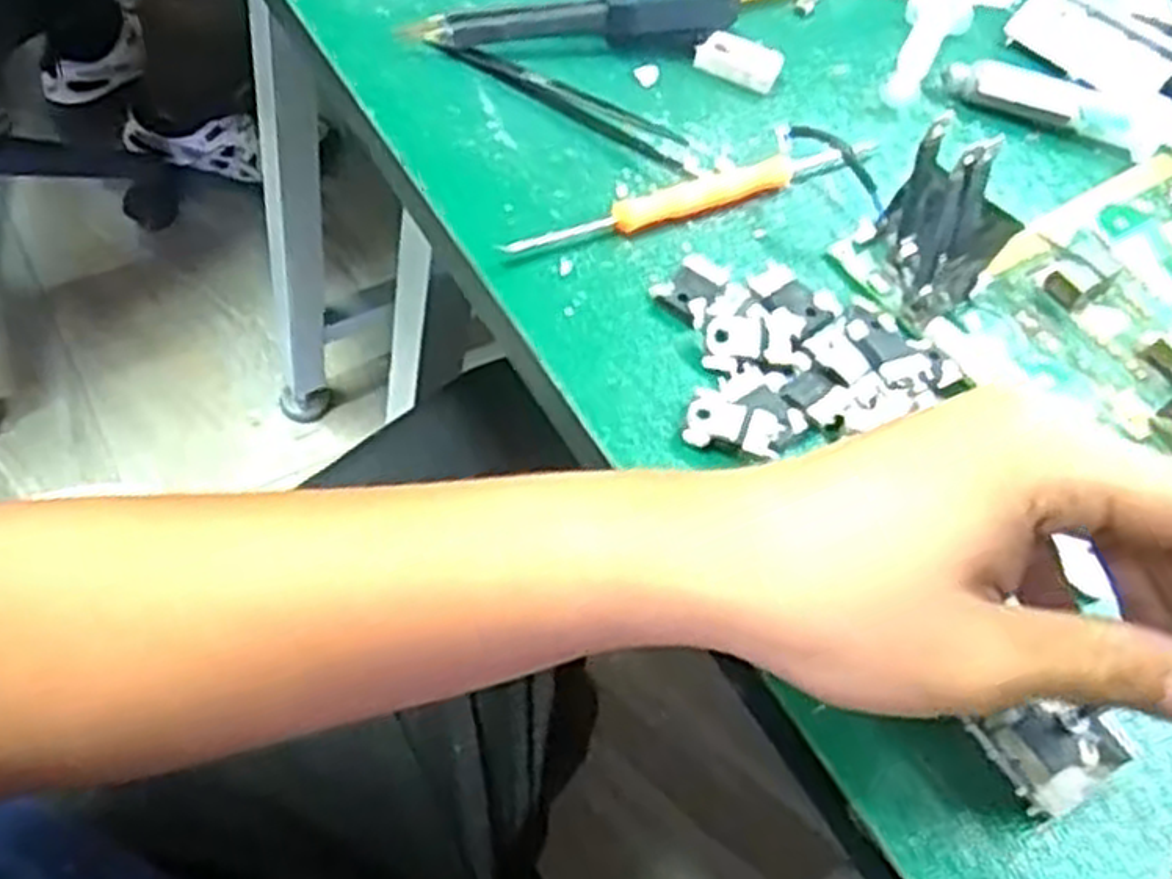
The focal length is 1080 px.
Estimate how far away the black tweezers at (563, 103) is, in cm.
43.8
